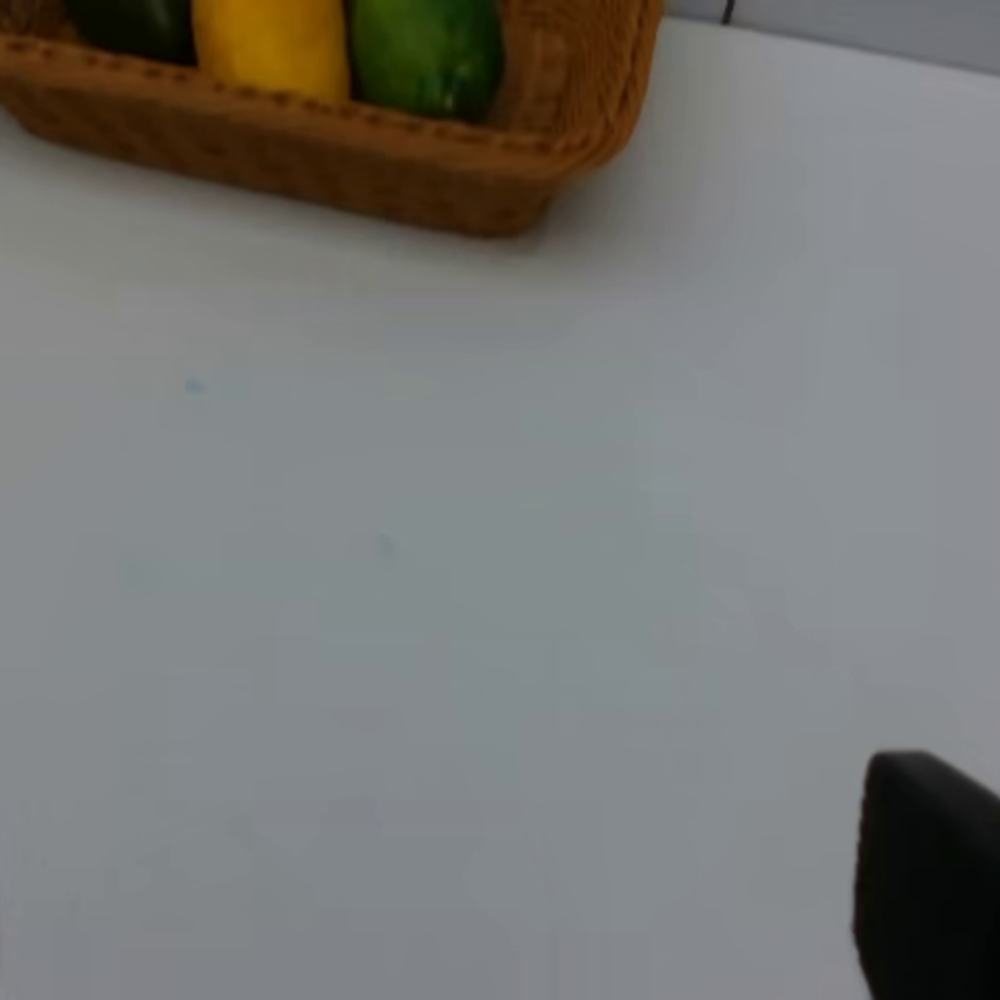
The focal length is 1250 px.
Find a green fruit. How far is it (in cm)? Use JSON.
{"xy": [430, 57], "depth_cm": 50.2}
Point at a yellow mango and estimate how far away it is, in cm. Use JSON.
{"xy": [257, 42], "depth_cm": 50.0}
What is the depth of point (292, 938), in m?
0.364
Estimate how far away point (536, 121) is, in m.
0.565
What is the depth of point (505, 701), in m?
0.411
